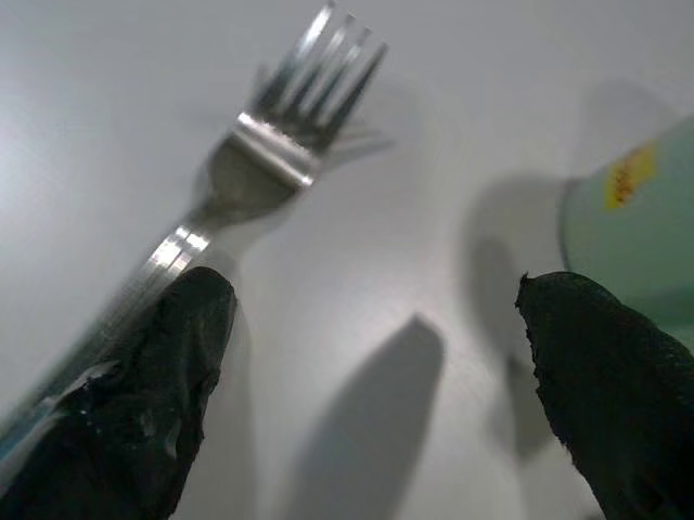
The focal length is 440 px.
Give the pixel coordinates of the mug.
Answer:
[640,217]

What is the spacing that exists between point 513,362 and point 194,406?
0.291ft

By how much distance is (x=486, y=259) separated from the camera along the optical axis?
13.3 centimetres

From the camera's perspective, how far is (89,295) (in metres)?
0.096

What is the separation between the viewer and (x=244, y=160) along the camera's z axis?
0.112 meters

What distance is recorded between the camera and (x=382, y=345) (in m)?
0.115

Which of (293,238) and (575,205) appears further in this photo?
(575,205)

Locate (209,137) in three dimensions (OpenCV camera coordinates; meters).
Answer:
(-0.036, -0.032, 0.116)

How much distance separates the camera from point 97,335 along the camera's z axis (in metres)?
0.094

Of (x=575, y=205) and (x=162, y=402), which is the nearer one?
(x=162, y=402)

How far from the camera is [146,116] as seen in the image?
0.113 metres

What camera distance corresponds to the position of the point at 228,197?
112mm

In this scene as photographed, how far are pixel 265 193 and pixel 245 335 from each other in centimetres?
3.7

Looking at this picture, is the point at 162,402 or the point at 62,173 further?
the point at 62,173

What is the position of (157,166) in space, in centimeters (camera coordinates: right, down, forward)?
(-4.7, -2.3, 11.0)

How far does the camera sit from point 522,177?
147 millimetres

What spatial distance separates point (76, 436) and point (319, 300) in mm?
65

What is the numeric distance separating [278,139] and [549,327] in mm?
78
